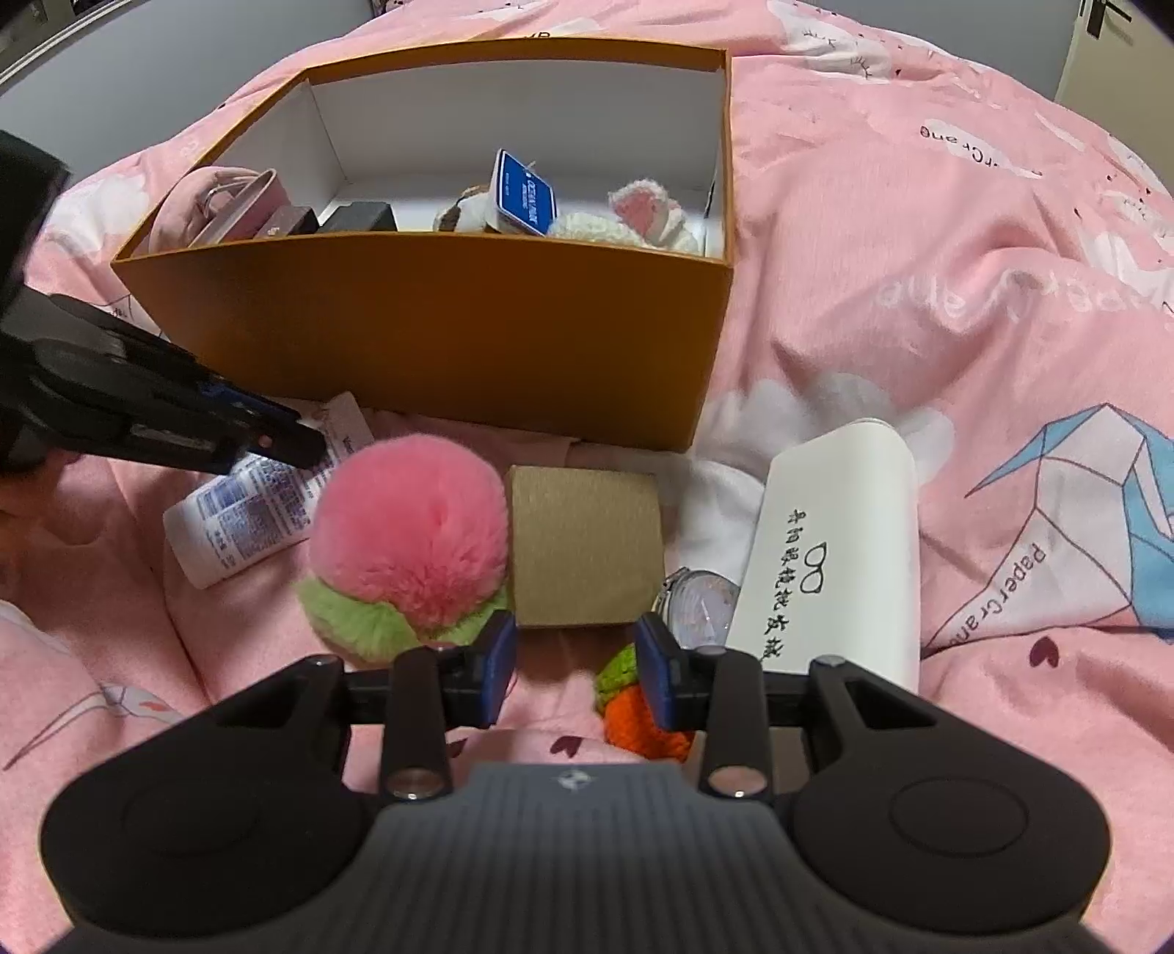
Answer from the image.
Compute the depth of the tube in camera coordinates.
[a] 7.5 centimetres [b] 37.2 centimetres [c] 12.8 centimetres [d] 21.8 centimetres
[d] 21.8 centimetres
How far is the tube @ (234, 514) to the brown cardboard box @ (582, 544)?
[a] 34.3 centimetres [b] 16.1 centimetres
[b] 16.1 centimetres
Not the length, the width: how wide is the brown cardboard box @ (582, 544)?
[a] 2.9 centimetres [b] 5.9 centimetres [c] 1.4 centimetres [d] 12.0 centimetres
[b] 5.9 centimetres
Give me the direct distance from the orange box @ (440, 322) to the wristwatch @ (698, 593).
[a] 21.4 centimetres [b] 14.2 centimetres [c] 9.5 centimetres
[b] 14.2 centimetres
